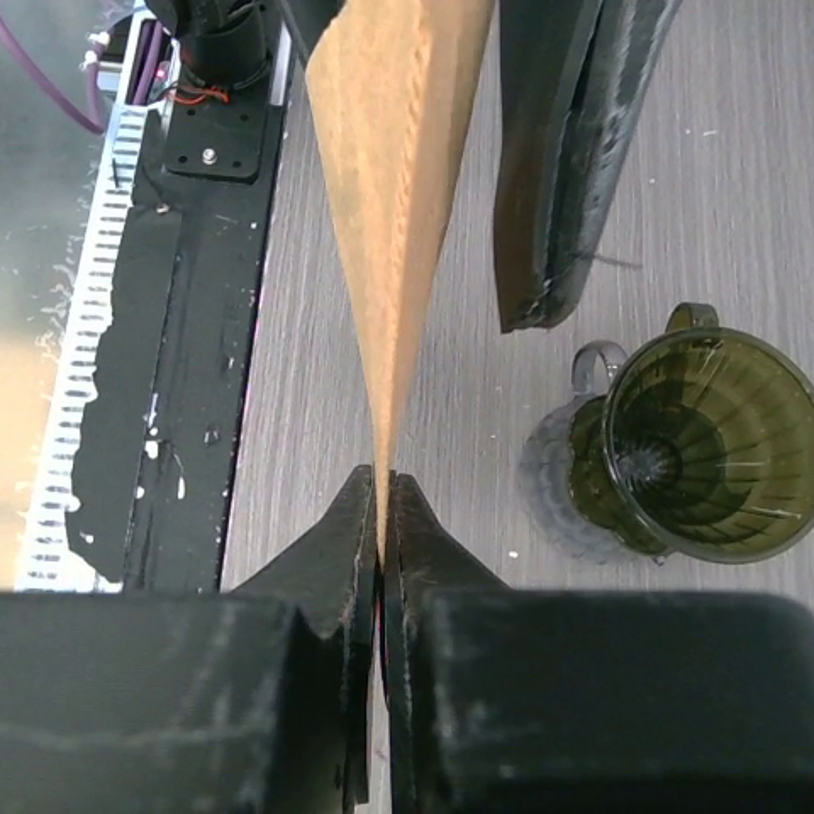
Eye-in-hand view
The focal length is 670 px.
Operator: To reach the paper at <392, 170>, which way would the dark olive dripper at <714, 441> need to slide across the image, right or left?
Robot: left
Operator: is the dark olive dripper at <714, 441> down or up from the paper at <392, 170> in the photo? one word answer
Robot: down
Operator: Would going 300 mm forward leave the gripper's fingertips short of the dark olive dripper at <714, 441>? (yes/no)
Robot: no
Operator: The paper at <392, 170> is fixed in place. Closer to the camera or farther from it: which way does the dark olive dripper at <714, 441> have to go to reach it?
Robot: closer
